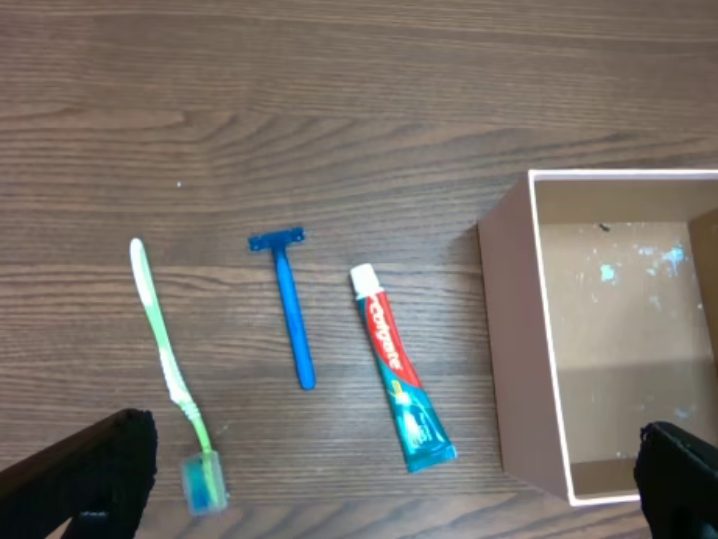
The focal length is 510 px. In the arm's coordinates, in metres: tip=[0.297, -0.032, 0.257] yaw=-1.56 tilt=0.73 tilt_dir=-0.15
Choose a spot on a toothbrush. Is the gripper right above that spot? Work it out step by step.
Toothbrush: pixel (207, 497)
Spot straight below the gripper: (335, 407)
Offset right in the image ≈ -0.079 m
Offset up in the image ≈ -0.055 m
Image right, in the arm's axes = (cos(yaw), sin(yaw)) = (cos(-1.56), sin(-1.56)) = (0.011, -1.000)
Image up, in the arm's axes = (-sin(yaw), cos(yaw)) = (1.000, 0.011)
Move = offset right × image right + offset up × image up = -0.079 × (0.011, -1.000) + (-0.055) × (1.000, 0.011) = (-0.056, 0.078) m
New position = tip + move = (0.297, -0.032) + (-0.056, 0.078) = (0.241, 0.046) m
Length of the move = √((-0.056)² + 0.078²) = 0.096 m
Lined up (within 0.02 m)? 0.096 ≥ 0.02, so no
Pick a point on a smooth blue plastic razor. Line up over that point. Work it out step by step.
Smooth blue plastic razor: pixel (276, 240)
Spot straight below the gripper: (335, 407)
Offset right in the image ≈ -0.048 m
Offset up in the image ≈ 0.115 m
Image right, in the arm's axes = (cos(yaw), sin(yaw)) = (cos(-1.56), sin(-1.56)) = (0.011, -1.000)
Image up, in the arm's axes = (-sin(yaw), cos(yaw)) = (1.000, 0.011)
Move = offset right × image right + offset up × image up = -0.048 × (0.011, -1.000) + 0.115 × (1.000, 0.011) = (0.114, 0.049) m
New position = tip + move = (0.297, -0.032) + (0.114, 0.049) = (0.411, 0.017) m
Length of the move = √(0.114² + 0.049²) = 0.124 m
Lined up before the move (within 0.02 m)? 0.124 ≥ 0.02, so no
